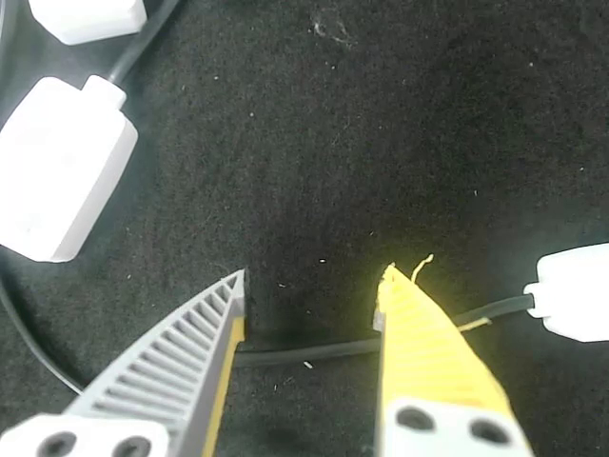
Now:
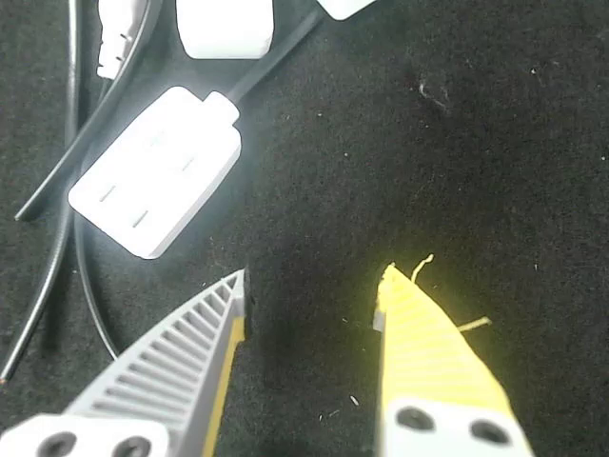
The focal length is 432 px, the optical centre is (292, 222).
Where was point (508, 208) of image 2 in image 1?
[432, 136]
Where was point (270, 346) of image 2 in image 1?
hidden
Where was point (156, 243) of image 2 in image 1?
[56, 244]
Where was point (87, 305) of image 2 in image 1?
[14, 320]
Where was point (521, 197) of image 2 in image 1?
[445, 122]
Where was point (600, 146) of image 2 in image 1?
[523, 50]
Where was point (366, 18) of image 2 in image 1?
out of view
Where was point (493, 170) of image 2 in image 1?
[410, 100]
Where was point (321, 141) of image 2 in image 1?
[222, 105]
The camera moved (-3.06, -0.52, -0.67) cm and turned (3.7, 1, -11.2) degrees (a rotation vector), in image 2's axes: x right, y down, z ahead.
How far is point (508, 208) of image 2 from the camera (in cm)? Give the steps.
Same point in image 1: (432, 136)
Lens distortion: small
With the camera's turn undone = (432, 136) rotated by (-3.7, -1, 11.2) degrees = (434, 192)
Disparity in x = 434 - 508 = -74 px
Pixels from centre = 434 - 292 = 142 px
Depth = (focal length * move right - pixels from centre * move ahead) / disparity = (432 * (-3.06) - 142 * (-0.67)) / (-74) = (-1321.92 - (-95.14)) / (-74) = -1226.78 / (-74) = 16.6 cm
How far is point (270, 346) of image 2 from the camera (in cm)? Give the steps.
Same point in image 1: hidden, so can't triangulate
Depth by eye: about 15.3 cm
